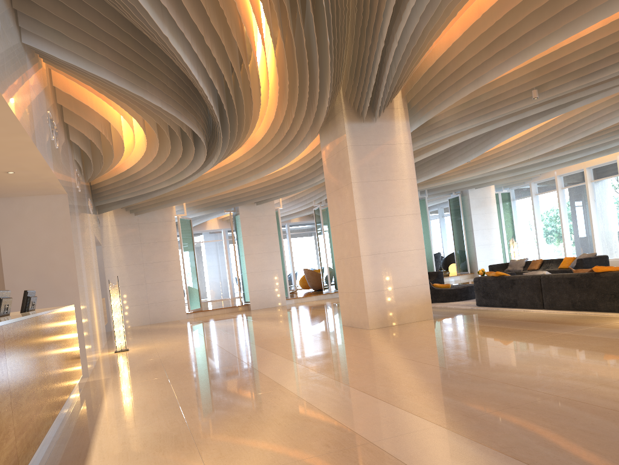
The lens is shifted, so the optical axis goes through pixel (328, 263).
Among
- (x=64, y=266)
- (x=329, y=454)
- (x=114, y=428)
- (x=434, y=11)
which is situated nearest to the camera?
(x=329, y=454)

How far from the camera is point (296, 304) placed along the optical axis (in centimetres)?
1809

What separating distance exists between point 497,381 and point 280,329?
681cm

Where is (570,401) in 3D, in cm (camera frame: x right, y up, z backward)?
(170, -96, -375)

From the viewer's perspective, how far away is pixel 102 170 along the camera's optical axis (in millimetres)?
12110

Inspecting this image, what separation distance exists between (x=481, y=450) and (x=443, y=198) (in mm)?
22596

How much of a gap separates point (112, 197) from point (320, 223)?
7.86 metres

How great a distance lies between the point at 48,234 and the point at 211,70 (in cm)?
326

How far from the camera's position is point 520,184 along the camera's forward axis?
2187 centimetres

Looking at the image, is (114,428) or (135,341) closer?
(114,428)

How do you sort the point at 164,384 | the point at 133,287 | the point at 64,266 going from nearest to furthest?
the point at 164,384, the point at 64,266, the point at 133,287

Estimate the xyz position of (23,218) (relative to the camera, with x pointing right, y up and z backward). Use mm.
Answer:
(-4184, 613, -7373)

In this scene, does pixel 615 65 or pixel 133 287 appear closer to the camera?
pixel 615 65

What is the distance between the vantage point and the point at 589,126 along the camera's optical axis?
12.4 metres

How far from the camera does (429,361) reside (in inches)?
227

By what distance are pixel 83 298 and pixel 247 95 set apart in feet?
14.6

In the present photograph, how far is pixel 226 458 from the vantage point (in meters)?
3.42

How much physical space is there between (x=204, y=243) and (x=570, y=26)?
2082 centimetres

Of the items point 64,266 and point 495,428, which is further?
point 64,266

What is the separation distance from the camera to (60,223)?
24.7ft

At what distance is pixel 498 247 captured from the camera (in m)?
21.6

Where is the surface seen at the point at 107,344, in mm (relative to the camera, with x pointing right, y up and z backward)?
(-4932, -1819, -12009)

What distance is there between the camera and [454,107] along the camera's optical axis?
33.6 ft
